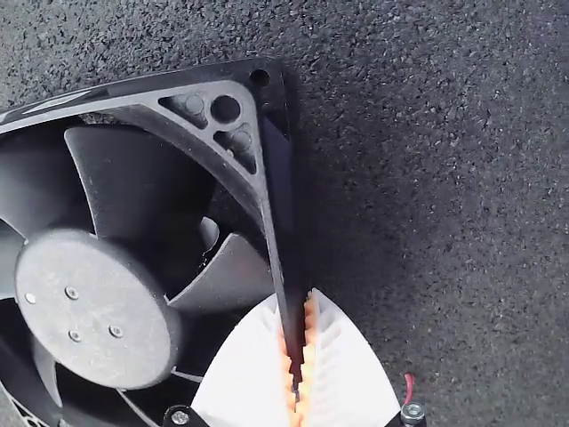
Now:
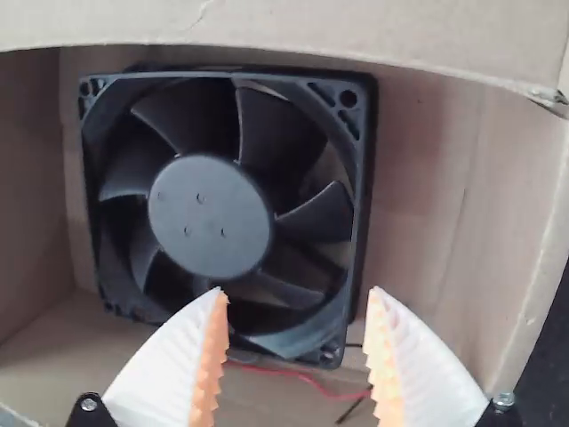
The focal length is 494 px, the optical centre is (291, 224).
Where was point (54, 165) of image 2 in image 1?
out of view
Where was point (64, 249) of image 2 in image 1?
out of view
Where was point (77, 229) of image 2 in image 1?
out of view
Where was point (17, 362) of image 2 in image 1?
out of view
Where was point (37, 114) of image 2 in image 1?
out of view
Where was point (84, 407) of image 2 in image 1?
on the gripper
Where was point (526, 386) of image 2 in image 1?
out of view
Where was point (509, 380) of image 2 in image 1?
out of view
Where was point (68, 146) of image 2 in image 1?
out of view
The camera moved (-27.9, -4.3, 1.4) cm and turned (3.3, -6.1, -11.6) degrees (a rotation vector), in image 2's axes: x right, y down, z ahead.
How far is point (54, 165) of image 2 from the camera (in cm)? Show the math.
Match in image 1: out of view, so can't triangulate
Depth ≈ 18.5 cm
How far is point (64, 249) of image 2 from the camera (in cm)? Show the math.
Match in image 1: out of view, so can't triangulate
Depth ≈ 20.3 cm
